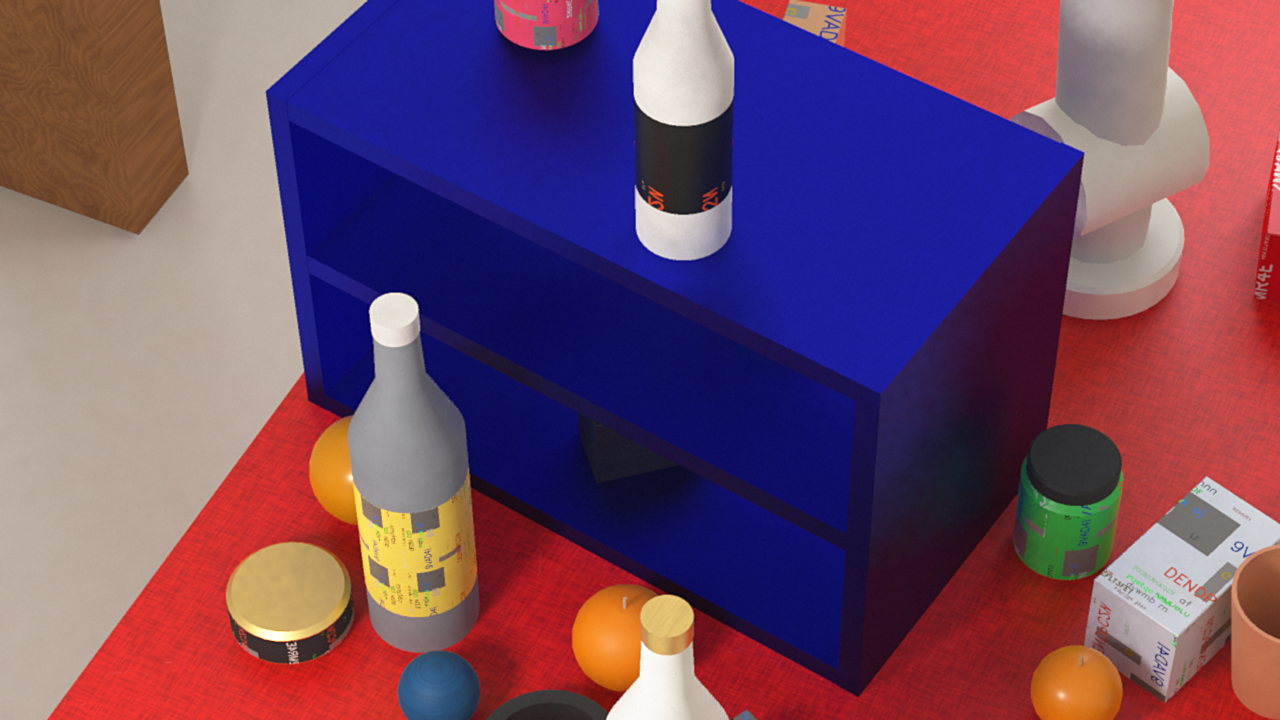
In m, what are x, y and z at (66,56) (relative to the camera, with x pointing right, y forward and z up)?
(-0.584, 3.095, 0.309)

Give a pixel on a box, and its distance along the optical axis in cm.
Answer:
[1176,589], 200.6 cm

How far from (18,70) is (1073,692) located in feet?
5.172

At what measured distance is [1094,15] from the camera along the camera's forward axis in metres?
2.102

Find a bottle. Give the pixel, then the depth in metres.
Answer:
[412,493], 1.945 metres

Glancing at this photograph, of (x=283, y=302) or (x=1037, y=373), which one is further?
(x=283, y=302)

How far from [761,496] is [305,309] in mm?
385

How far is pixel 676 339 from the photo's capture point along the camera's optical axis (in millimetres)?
2042

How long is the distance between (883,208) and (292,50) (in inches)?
65.09

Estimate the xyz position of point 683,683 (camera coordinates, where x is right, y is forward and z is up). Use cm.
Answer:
(2.5, 173.9, -18.5)

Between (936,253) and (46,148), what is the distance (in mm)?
1567

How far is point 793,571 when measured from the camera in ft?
6.865

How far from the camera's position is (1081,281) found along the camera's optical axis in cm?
224.9

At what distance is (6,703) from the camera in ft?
9.355

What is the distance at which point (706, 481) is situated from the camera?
84.53 inches

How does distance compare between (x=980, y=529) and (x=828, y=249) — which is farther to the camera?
(x=980, y=529)

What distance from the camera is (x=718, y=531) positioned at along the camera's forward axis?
6.945ft

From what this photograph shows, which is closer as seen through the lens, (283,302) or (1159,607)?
(1159,607)

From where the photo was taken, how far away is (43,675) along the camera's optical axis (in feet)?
9.424
